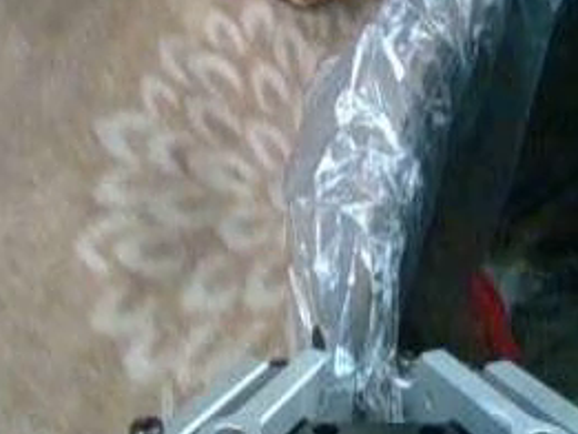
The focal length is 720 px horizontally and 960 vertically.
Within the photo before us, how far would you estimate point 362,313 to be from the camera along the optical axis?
0.530ft

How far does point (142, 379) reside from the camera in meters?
0.573

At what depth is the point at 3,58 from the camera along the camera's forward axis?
0.675 metres

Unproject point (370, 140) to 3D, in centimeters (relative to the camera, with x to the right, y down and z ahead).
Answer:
(2.1, -1.5, 17.8)

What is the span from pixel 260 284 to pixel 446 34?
0.445m

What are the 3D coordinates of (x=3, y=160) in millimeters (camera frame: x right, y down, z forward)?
(-247, -39, 631)

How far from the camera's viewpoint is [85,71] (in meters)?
0.684

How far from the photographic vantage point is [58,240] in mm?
610

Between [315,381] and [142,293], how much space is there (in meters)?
0.464

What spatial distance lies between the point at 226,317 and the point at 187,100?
0.173 m

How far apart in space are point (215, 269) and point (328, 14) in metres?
0.266

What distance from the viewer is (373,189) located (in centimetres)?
17.1

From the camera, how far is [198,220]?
2.098 ft

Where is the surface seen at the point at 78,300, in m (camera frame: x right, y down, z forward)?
(-0.167, 0.047, 0.591)

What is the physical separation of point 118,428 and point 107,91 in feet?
0.801

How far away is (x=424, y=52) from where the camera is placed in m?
0.190

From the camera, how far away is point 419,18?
193mm
